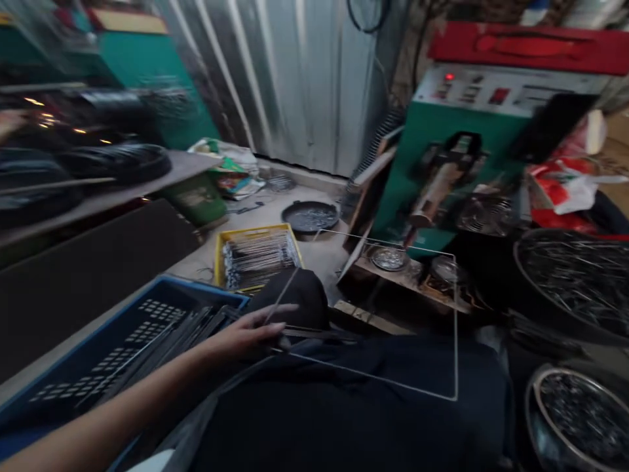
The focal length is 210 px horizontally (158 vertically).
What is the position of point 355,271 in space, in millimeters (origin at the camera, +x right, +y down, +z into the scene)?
(214, 239, 1029)

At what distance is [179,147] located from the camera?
4.566ft

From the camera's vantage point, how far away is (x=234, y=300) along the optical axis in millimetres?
853

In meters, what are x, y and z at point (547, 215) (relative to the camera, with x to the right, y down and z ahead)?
(0.865, -0.100, 0.635)

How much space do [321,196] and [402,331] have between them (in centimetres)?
118.9

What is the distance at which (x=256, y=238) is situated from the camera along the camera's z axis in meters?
1.163

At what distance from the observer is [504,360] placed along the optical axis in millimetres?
523

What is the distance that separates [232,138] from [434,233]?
1815 millimetres

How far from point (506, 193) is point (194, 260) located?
152.0 centimetres

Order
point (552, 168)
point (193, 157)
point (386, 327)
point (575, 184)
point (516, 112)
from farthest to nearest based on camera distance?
1. point (193, 157)
2. point (386, 327)
3. point (552, 168)
4. point (575, 184)
5. point (516, 112)

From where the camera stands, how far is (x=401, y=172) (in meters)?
0.648

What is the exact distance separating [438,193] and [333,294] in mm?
816

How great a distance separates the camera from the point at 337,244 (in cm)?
125.5

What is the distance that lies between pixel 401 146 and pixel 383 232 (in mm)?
482

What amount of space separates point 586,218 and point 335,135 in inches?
53.40

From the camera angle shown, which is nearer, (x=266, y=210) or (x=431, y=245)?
(x=431, y=245)

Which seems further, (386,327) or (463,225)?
(386,327)

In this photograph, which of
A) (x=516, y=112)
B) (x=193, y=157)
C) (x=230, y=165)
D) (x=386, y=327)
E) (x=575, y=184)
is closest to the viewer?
(x=516, y=112)

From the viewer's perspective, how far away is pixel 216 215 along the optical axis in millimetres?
1411

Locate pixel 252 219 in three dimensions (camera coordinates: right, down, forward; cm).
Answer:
(-40.6, -14.5, 148.0)

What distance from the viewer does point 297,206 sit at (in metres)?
1.575

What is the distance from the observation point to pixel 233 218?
1.584 meters

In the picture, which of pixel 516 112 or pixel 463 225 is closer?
pixel 516 112
